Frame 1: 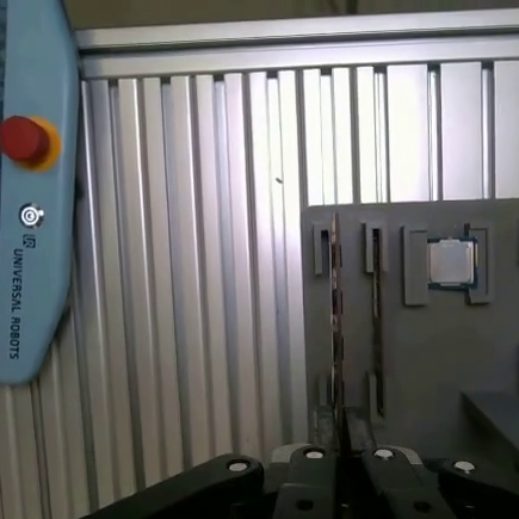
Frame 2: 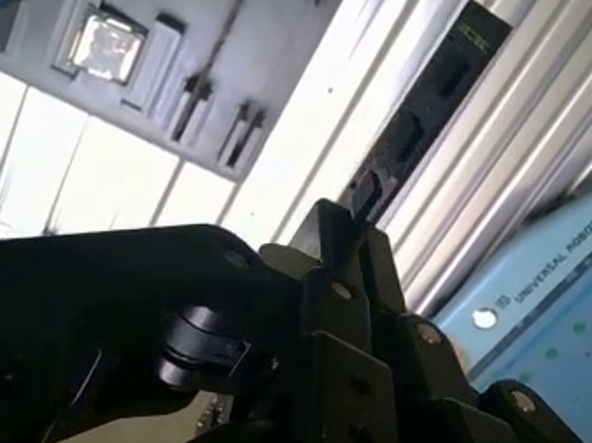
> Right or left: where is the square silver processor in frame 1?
right
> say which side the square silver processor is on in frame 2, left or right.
left
